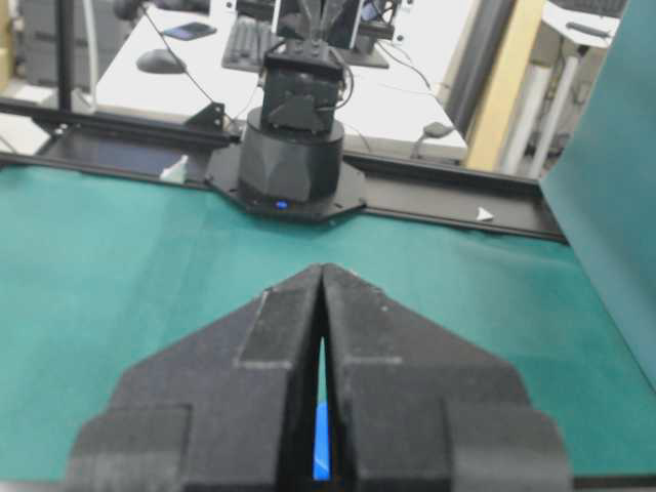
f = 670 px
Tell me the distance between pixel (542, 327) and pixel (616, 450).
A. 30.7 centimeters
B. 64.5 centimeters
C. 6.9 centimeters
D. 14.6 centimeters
D
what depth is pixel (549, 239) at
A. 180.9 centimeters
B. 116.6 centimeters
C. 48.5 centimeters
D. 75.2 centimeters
D
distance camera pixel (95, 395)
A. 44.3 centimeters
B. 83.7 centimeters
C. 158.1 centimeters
A
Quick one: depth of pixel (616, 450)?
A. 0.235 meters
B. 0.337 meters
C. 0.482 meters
C
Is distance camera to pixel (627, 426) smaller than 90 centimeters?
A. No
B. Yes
B
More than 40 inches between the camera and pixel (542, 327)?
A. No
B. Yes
A
